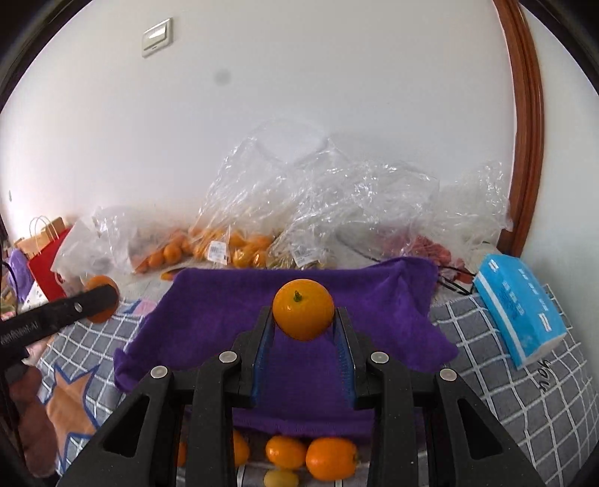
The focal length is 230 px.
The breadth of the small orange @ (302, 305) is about 2.9 cm.
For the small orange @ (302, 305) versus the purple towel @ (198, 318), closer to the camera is the small orange.
